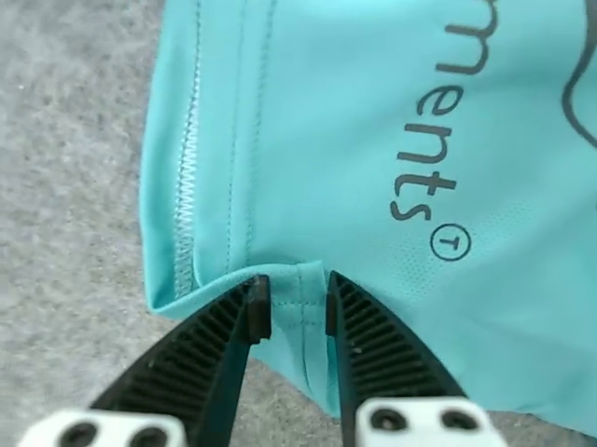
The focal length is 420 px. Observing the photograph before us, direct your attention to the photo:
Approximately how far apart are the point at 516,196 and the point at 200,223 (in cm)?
9.4

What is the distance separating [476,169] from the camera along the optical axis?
123mm

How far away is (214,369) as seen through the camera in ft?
0.298

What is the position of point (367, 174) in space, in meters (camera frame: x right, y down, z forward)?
(0.023, -0.013, 0.126)

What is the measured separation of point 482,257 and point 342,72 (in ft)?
0.225

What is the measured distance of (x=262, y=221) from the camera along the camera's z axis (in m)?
0.132

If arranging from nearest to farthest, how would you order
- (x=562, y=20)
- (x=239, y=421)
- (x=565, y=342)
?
(x=562, y=20)
(x=565, y=342)
(x=239, y=421)

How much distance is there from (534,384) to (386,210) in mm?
81

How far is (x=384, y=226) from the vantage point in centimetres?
13.0

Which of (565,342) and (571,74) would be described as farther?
(565,342)

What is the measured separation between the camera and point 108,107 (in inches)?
4.96

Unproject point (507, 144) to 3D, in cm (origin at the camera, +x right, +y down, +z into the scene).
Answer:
(6.2, -2.1, 12.1)

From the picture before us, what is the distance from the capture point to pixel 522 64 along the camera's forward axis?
0.376ft

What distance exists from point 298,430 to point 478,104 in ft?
0.445

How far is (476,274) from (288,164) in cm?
6.6

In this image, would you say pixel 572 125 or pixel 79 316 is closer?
pixel 572 125

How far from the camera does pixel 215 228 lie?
0.132 m

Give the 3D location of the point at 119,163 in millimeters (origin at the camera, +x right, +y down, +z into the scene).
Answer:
(-52, -17, 131)

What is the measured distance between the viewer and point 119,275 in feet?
0.471

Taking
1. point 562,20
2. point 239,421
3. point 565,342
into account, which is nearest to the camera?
point 562,20

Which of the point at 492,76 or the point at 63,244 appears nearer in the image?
the point at 492,76

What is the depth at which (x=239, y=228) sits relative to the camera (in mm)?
132
